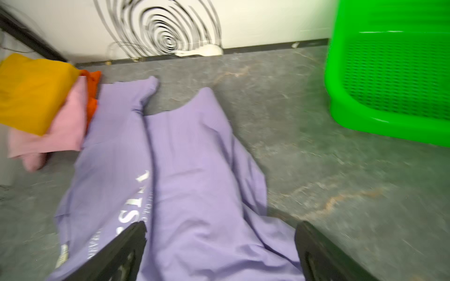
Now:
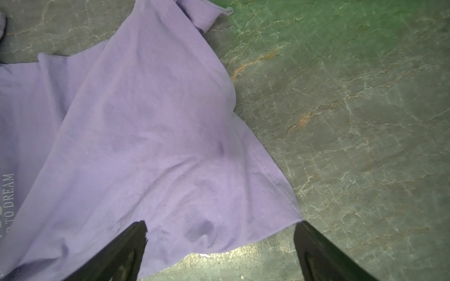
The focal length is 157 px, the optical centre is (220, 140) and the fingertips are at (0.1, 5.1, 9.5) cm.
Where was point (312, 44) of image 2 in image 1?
[427, 195]
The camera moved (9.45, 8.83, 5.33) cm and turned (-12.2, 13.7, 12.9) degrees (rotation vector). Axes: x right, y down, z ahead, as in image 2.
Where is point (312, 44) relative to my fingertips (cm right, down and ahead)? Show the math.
Match in image 1: (427, 195)
Lens distortion: small, but non-square pixels can throw off triangulation
Depth by eye ≈ 22.6 cm
Right of the camera ≈ 13.3 cm
Down from the camera ≈ -12.9 cm
Offset = (right, down, depth) − fingertips = (13.3, -12.9, 22.6) − (0.1, 5.1, 9.5) = (13.2, -18.0, 13.1) cm
Between the fingers? no
